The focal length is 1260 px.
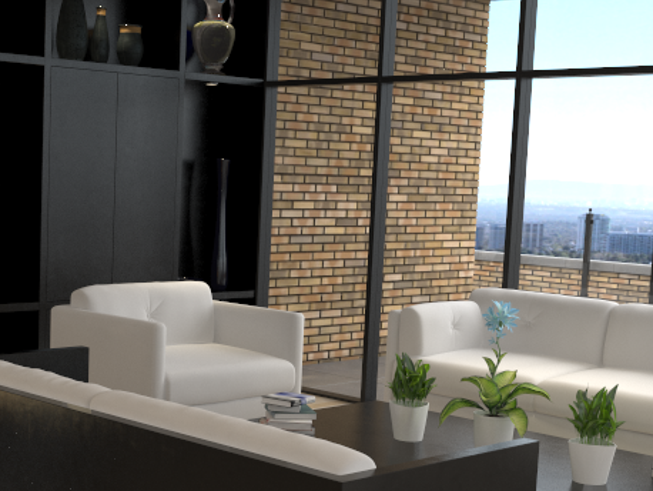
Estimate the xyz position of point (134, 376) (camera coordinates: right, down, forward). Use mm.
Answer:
(-881, 600, 5722)

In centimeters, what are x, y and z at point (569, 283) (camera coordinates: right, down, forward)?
(132, 21, 709)

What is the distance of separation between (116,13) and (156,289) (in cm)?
236

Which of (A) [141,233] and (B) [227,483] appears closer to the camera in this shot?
(B) [227,483]

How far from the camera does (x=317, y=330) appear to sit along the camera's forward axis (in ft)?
27.3

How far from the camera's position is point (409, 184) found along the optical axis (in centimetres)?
781

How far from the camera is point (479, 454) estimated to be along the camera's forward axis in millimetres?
3258

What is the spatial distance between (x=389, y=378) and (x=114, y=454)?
342 cm

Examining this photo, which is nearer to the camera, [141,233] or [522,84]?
[522,84]

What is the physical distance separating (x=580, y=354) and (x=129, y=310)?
2.32 m

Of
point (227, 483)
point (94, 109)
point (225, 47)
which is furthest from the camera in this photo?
point (225, 47)

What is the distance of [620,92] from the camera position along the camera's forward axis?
271 inches

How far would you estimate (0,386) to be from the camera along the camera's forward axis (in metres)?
3.84

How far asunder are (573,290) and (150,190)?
8.61ft

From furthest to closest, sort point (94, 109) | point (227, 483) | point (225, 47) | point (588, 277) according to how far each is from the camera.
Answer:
point (225, 47) → point (94, 109) → point (588, 277) → point (227, 483)

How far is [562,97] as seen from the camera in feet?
23.4

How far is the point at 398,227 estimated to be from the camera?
7866 millimetres

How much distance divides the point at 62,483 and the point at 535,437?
8.38 ft

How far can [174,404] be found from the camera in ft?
11.2

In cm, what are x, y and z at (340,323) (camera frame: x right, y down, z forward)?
(8, 50, 819)

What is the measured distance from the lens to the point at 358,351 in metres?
8.09

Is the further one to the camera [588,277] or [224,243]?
[224,243]

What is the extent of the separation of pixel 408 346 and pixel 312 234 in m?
1.88
